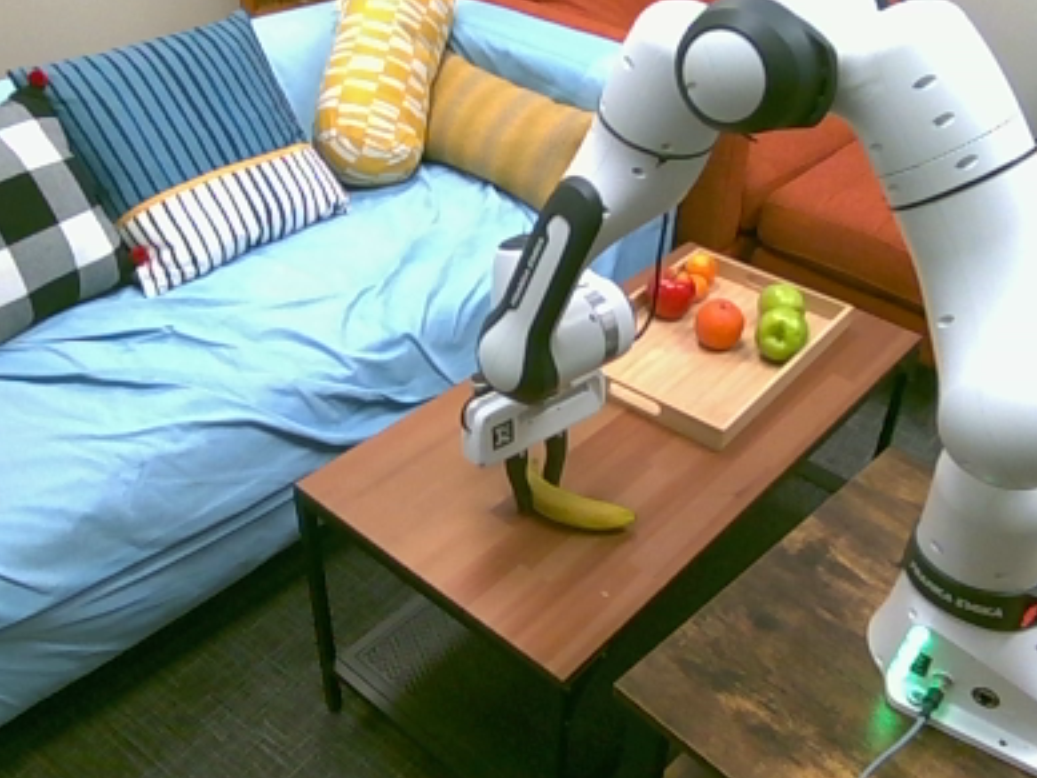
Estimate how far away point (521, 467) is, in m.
1.262
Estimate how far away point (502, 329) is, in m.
1.057
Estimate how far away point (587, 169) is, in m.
0.965
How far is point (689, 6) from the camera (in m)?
0.887
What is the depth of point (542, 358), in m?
1.036
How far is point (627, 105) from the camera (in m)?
0.928
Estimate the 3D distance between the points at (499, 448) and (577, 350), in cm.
20.7
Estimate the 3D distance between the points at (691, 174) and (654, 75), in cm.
10.6
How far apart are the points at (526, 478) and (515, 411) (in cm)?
10.3
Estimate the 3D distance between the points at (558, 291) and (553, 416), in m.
0.292
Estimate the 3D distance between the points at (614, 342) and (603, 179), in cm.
21.0
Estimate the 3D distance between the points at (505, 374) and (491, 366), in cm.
2.1
